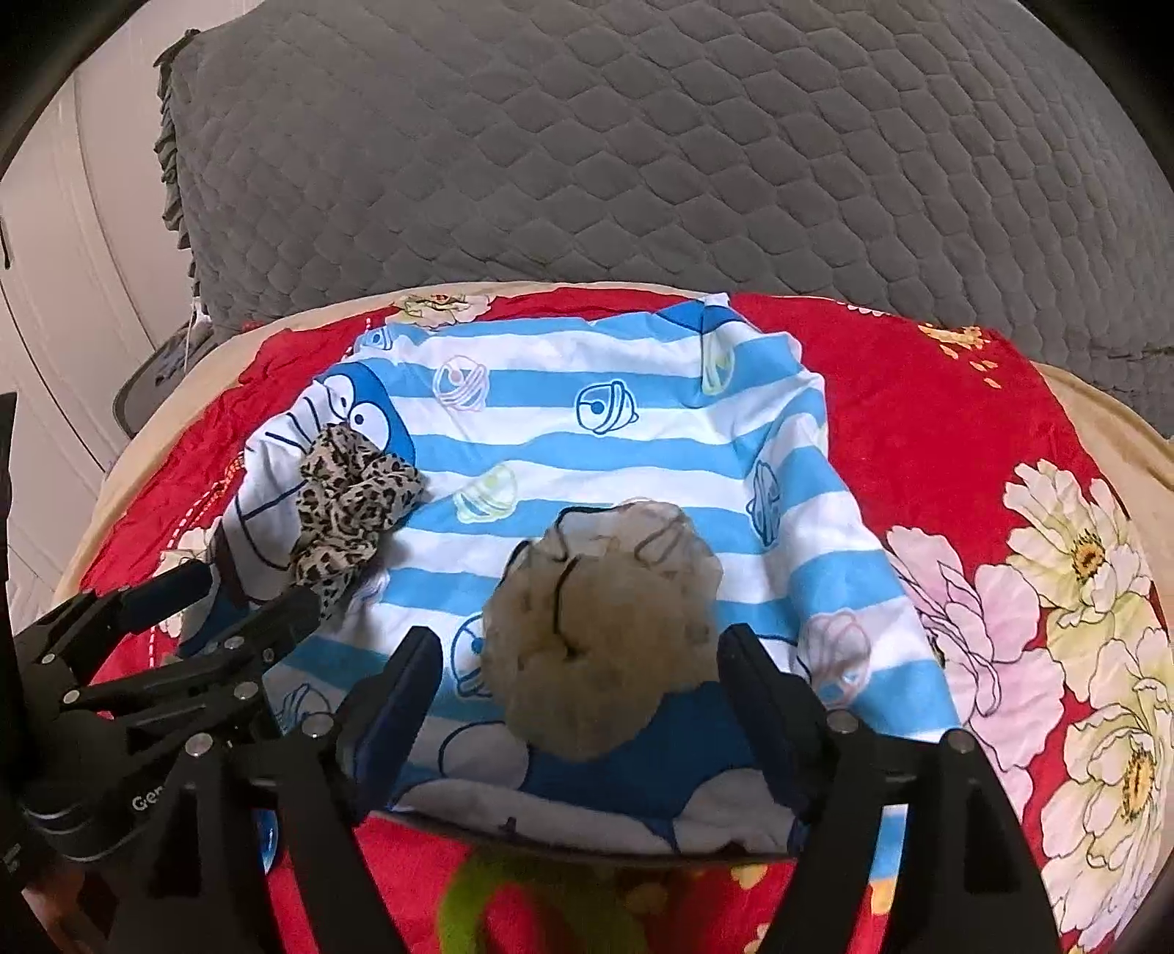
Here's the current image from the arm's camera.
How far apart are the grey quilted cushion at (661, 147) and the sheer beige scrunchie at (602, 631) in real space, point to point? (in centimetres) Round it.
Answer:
approx 43cm
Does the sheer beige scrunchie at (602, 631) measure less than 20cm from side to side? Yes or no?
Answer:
Yes
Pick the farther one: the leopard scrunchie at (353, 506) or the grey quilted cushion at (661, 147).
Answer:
The grey quilted cushion is the more distant one.
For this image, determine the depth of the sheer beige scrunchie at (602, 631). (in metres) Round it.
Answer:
Roughly 0.14m from the viewpoint.
